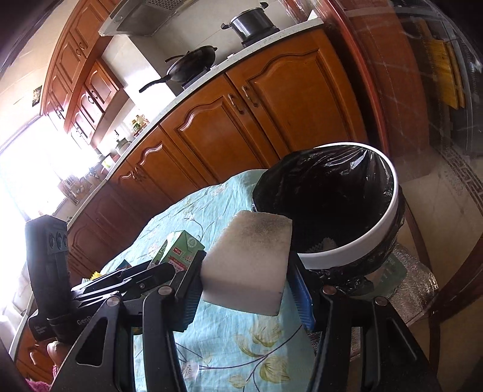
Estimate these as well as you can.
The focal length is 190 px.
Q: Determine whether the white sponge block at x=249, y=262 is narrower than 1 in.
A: no
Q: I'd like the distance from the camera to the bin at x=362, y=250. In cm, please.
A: The camera is 14.7 cm from the bin at x=362, y=250.
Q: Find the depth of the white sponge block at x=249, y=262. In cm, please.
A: Depth: 10.1 cm.
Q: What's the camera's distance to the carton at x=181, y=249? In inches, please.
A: Depth: 7.0 in.
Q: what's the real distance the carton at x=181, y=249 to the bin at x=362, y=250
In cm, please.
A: About 17.8 cm.
